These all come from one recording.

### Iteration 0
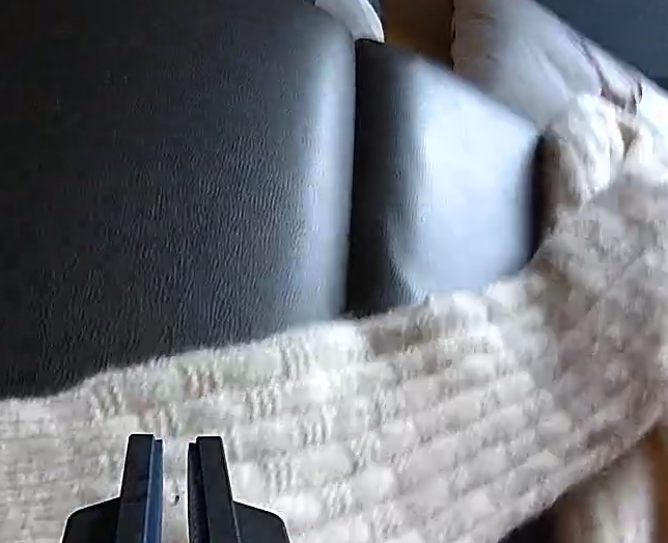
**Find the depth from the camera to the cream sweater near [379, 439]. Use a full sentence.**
The distance from the camera to the cream sweater near [379, 439] is 0.219 metres.

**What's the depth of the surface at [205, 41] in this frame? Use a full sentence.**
The distance between the lens and the surface at [205, 41] is 0.336 metres.


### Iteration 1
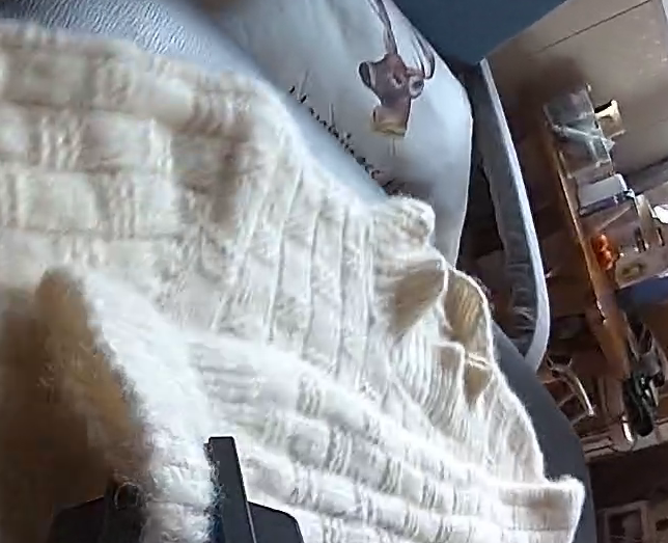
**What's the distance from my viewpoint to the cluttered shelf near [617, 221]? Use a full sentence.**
Measured from the camera, the cluttered shelf near [617, 221] is 1.275 metres away.


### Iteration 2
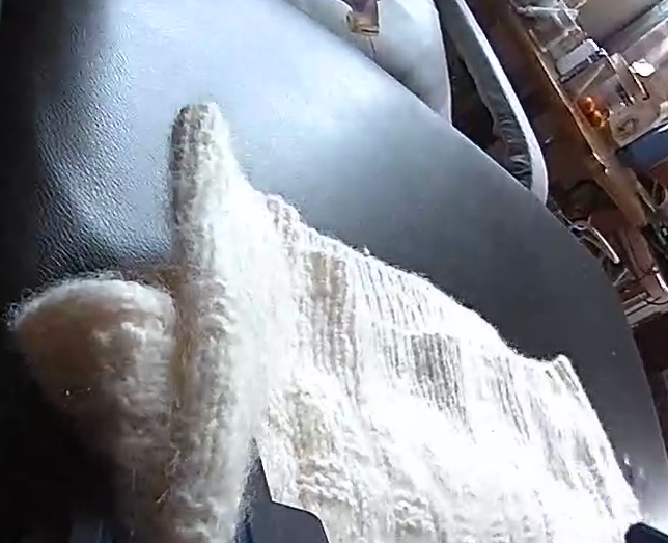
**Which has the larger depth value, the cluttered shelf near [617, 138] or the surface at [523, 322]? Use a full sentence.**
Of the cluttered shelf near [617, 138] and the surface at [523, 322], the camera is farther from the cluttered shelf near [617, 138].

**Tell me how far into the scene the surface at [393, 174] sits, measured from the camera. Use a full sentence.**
The depth of the surface at [393, 174] is 0.408 metres.

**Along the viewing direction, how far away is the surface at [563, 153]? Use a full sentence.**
By my estimate, the surface at [563, 153] is 1.237 metres from the camera.

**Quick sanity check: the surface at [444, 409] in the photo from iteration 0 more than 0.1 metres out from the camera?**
Yes

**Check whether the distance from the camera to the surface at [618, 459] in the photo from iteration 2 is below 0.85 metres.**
Yes


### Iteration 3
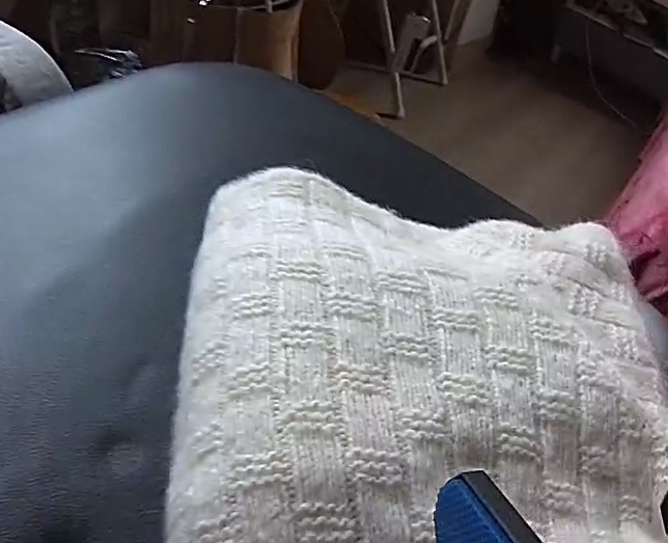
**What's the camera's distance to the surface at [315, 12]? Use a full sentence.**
The range from the camera to the surface at [315, 12] is 1.221 metres.

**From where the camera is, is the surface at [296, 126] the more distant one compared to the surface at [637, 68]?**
No

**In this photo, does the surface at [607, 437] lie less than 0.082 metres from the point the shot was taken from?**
No

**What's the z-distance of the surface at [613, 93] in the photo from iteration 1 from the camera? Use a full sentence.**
From where the picture was taken, the surface at [613, 93] in the photo from iteration 1 is about 1.395 metres away.

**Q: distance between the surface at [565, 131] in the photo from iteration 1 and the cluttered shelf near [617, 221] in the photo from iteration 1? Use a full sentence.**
distance from the surface at [565, 131] in the photo from iteration 1 to the cluttered shelf near [617, 221] in the photo from iteration 1 is roughly 0.217 metres

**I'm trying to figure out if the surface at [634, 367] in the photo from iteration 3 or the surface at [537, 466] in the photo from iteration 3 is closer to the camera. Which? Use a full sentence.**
Of the surface at [634, 367] in the photo from iteration 3 and the surface at [537, 466] in the photo from iteration 3, the camera is closer to the surface at [537, 466] in the photo from iteration 3.

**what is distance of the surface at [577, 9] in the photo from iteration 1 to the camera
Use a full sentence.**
From the lens, the surface at [577, 9] in the photo from iteration 1 is about 1.191 metres away.

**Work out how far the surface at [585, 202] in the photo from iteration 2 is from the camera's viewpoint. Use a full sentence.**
From the lens, the surface at [585, 202] in the photo from iteration 2 is about 1.500 metres away.

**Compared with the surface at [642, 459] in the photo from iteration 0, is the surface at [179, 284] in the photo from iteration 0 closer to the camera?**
Yes

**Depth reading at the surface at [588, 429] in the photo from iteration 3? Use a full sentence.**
The z-distance from the camera to the surface at [588, 429] in the photo from iteration 3 is 0.204 metres.

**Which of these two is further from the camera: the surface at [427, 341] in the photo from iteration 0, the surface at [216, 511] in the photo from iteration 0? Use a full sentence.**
In terms of distance to the camera, between the surface at [427, 341] in the photo from iteration 0 and the surface at [216, 511] in the photo from iteration 0 the larger belongs to the surface at [427, 341] in the photo from iteration 0.

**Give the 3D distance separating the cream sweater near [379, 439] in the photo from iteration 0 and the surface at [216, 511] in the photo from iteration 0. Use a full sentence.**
The segment joining the cream sweater near [379, 439] in the photo from iteration 0 and the surface at [216, 511] in the photo from iteration 0 has a length of 0.125 metres.

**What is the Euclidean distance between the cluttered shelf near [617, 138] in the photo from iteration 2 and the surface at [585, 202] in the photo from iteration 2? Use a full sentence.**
The cluttered shelf near [617, 138] in the photo from iteration 2 and the surface at [585, 202] in the photo from iteration 2 sit about 0.270 metres from each other.

